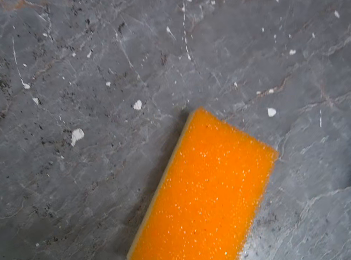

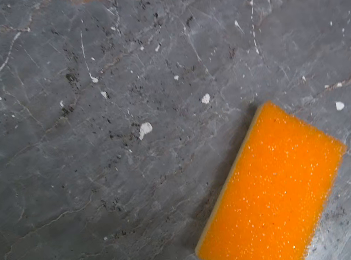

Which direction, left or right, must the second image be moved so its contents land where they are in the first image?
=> left
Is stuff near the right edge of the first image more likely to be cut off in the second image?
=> yes
